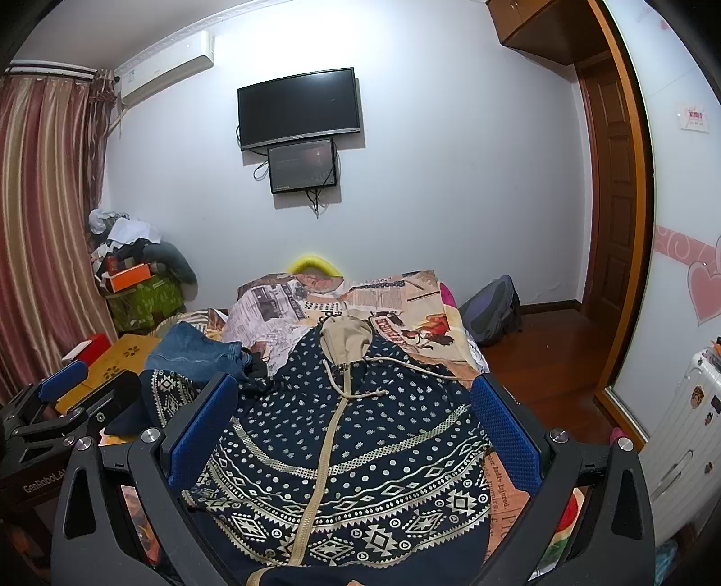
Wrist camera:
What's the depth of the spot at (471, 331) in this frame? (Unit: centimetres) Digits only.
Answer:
151.4
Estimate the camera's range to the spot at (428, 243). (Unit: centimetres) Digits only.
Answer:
167.7
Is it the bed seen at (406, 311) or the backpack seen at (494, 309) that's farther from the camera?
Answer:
backpack
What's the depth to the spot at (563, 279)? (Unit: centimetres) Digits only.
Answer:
172.7
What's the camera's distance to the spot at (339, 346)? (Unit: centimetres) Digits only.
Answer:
58.0
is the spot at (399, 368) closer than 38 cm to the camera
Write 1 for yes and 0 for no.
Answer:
0
